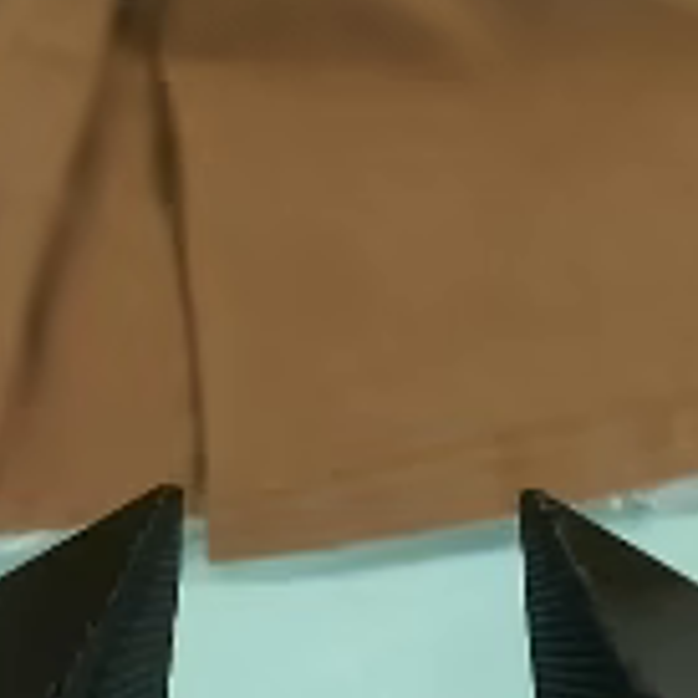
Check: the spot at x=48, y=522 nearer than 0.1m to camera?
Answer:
No.
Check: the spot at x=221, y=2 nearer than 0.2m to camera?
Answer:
No.
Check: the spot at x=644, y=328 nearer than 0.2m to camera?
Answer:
No.
